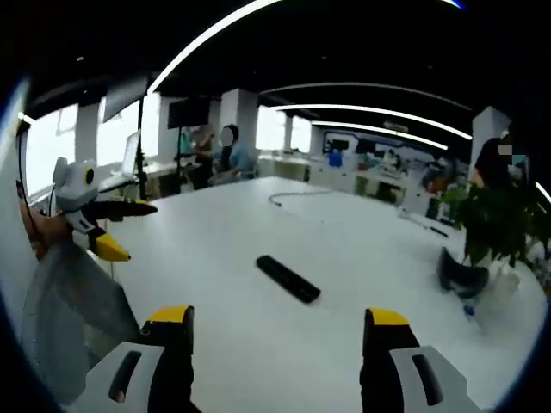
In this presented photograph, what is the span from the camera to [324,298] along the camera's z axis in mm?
298

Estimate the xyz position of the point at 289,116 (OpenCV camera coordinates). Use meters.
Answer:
(0.443, -3.545, 5.410)

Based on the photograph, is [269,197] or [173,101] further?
[173,101]

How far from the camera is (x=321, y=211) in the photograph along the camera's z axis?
0.724 meters

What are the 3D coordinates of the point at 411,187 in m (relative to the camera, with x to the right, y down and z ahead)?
(1.943, -0.497, 2.062)

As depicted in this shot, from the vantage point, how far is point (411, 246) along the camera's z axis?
1.588ft

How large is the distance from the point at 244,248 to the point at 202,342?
263 millimetres

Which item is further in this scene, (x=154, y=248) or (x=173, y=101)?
(x=173, y=101)

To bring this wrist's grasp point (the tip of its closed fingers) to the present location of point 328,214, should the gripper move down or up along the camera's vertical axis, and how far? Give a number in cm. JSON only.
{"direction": "up", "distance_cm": 8.3}

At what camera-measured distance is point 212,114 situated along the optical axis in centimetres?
390.2

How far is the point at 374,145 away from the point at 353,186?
336.6cm

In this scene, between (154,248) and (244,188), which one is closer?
(154,248)

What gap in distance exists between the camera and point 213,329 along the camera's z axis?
223 millimetres

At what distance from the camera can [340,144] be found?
518.1 cm

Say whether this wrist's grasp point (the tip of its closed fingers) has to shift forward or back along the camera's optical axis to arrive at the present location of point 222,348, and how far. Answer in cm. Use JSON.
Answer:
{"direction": "forward", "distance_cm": 6.7}

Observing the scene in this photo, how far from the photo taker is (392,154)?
14.576 ft

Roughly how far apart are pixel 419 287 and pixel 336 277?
0.215m

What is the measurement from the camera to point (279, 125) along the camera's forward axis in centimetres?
538.9

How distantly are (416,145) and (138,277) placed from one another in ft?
20.378

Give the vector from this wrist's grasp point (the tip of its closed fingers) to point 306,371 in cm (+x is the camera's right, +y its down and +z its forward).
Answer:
(2.7, 13.4, 4.4)

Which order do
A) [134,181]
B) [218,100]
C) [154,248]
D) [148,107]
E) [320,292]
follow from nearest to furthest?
1. [320,292]
2. [154,248]
3. [134,181]
4. [148,107]
5. [218,100]

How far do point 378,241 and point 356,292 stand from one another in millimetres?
272

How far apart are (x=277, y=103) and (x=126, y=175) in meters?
5.277

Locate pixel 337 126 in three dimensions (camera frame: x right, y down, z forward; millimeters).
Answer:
(1977, -3131, 5146)

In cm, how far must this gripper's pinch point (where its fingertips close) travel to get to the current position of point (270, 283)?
21.3

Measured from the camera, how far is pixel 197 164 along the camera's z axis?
7.085 feet

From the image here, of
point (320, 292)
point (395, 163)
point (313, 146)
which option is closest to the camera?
point (320, 292)
